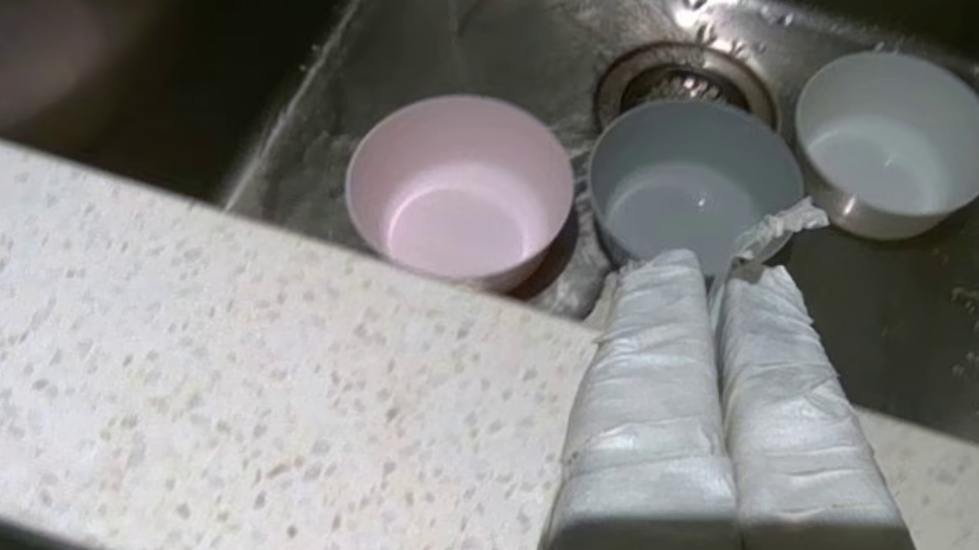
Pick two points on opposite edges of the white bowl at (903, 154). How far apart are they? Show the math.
True span ~ 11.7 cm
Opposite edges: (839, 58), (946, 218)
Span in the image = sqrt((946 - 839)**2 + (218 - 58)**2) = 192 px
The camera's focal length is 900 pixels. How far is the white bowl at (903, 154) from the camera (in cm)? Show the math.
Distance = focal length * true span / span in the image = 900 * 11.7 / 192 = 54.8 cm
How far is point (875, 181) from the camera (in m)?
0.55
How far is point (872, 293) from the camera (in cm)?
52.7
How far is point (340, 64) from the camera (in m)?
0.58
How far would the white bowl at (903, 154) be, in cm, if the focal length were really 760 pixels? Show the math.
Distance = focal length * true span / span in the image = 760 * 11.7 / 192 = 46.3 cm
